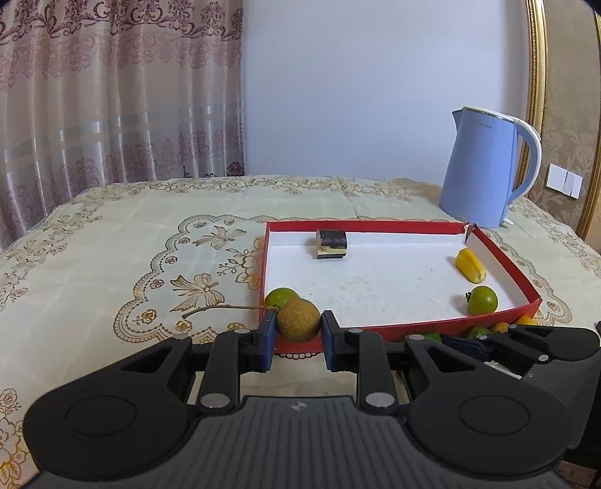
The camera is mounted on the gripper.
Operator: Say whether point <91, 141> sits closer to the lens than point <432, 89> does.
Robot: yes
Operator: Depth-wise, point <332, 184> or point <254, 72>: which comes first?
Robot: point <332, 184>
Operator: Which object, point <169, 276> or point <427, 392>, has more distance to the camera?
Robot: point <169, 276>
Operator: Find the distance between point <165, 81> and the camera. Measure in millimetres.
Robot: 811 mm
